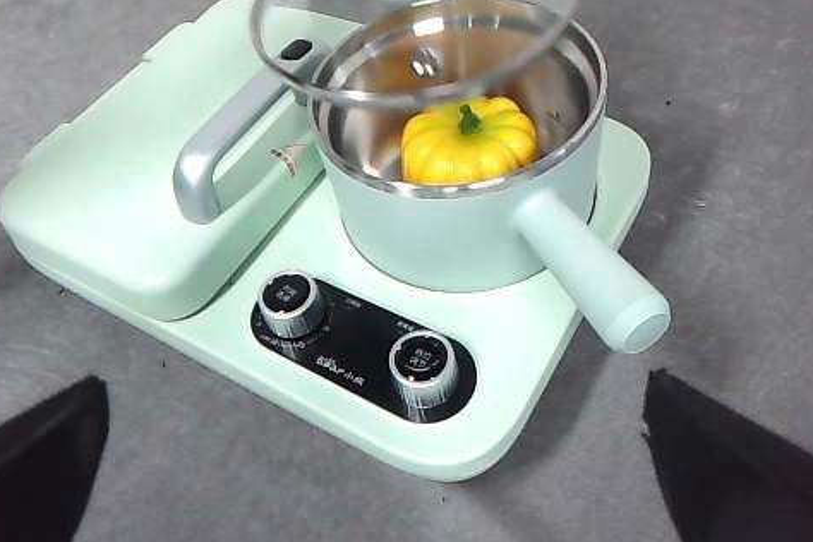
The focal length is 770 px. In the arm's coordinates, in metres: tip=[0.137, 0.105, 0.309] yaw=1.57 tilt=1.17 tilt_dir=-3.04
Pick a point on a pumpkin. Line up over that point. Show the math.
Pumpkin: at (469, 139)
Going straight down, the gripper lands: below the picture
Error right in the picture ≈ 0.014 m
Error up in the picture ≈ 0.262 m
Picture right, in the arm's axes = (cos(yaw), sin(yaw)) = (cos(1.57), sin(1.57)) = (0.001, 1.000)
Picture up, in the arm's axes = (-sin(yaw), cos(yaw)) = (-1.000, 0.001)
Move = error right * picture right + error up * picture up = 0.014 * (0.001, 1.000) + 0.262 * (-1.000, 0.001) = (-0.262, 0.014) m
New position = tip + move = (0.137, 0.105) + (-0.262, 0.014) = (-0.125, 0.119) m
Length of the move = sqrt((-0.262)^2 + 0.014^2) = 0.262 m
Lined up already (within 0.02 m)? 0.262 >= 0.02, so no
